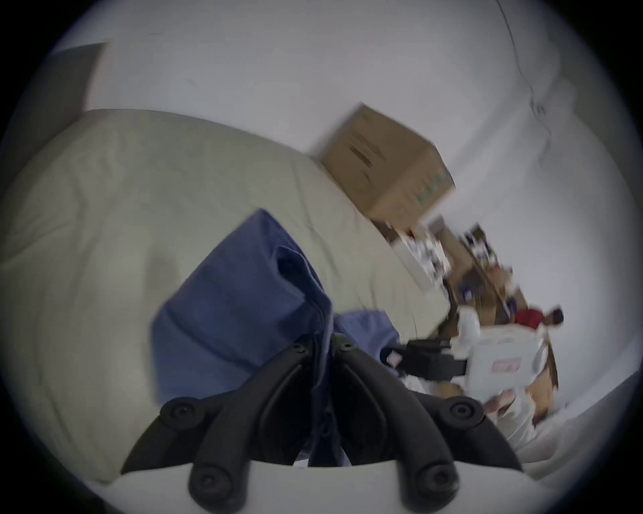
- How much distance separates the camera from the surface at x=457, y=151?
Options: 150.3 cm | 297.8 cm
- 150.3 cm
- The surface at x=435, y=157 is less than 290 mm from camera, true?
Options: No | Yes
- No
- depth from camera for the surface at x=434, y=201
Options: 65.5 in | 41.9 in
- 41.9 in
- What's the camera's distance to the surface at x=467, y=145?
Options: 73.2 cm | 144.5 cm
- 144.5 cm
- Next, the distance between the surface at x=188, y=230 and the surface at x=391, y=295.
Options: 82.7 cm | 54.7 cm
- 54.7 cm
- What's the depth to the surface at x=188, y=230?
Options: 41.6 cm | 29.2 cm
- 29.2 cm
